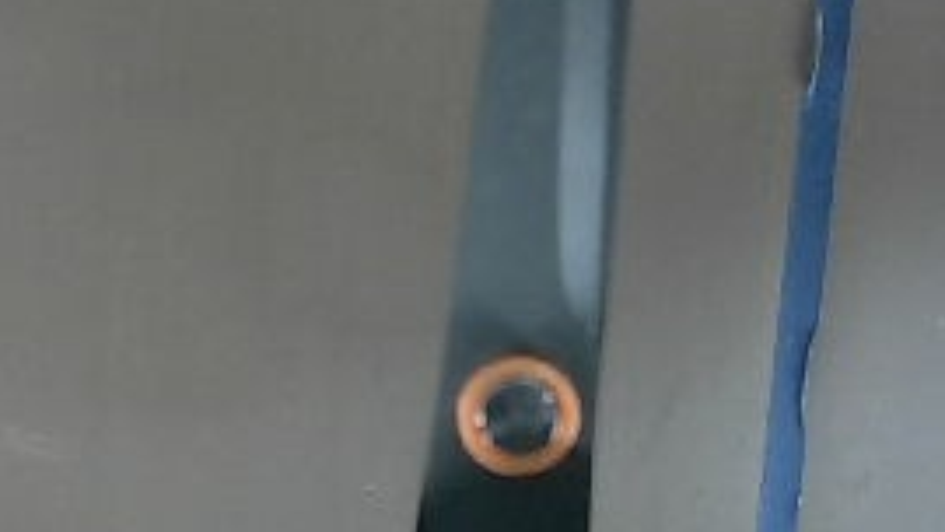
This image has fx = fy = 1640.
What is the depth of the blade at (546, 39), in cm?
14.5
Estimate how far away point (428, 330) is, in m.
0.394
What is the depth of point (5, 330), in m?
0.392
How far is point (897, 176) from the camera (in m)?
0.390
